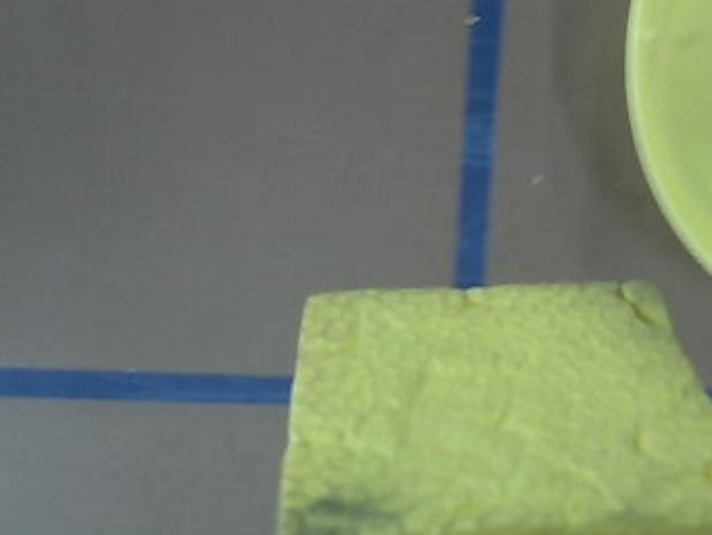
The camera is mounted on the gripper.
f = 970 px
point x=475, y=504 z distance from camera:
114 millimeters
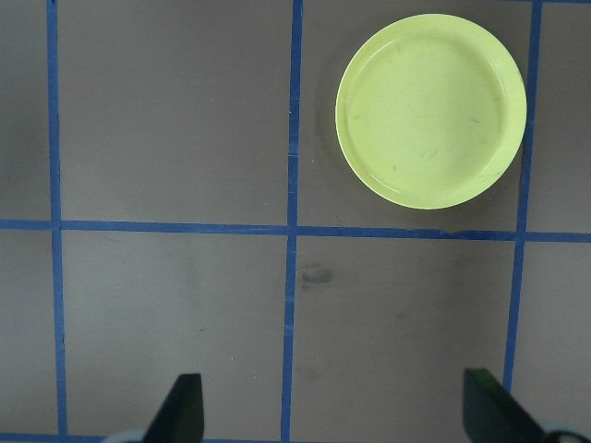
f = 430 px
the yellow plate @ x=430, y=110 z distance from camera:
424 millimeters
